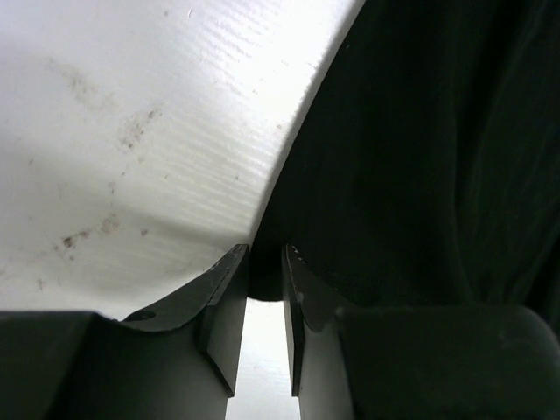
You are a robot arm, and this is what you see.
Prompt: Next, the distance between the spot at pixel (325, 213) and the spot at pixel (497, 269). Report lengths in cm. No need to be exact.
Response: The distance is about 14 centimetres.

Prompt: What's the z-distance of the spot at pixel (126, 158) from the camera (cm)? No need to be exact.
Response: Maybe 12 centimetres.

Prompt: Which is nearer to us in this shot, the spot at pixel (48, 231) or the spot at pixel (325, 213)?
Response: Closer: the spot at pixel (48, 231)

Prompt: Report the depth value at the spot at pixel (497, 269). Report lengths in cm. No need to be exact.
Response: Estimated at 22 centimetres.

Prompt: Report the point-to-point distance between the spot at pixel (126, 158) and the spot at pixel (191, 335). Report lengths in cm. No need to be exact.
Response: Best guess: 8 centimetres.

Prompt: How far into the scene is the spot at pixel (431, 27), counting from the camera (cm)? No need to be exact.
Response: The camera is 14 centimetres from the spot at pixel (431, 27).

